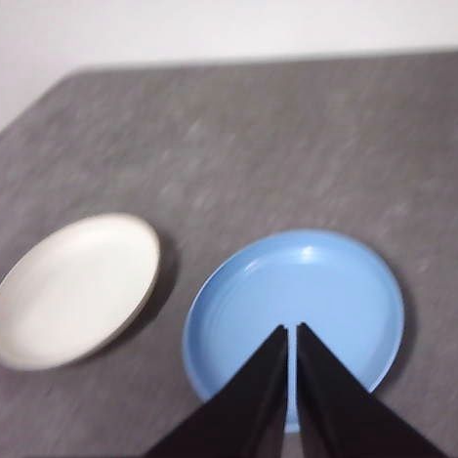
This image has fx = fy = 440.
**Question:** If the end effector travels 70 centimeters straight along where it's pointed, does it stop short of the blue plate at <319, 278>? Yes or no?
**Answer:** no

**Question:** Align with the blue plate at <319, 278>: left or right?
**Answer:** right

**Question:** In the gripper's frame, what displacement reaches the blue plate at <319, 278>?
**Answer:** right by 2.9 centimeters, down by 12.9 centimeters, forward by 28.8 centimeters

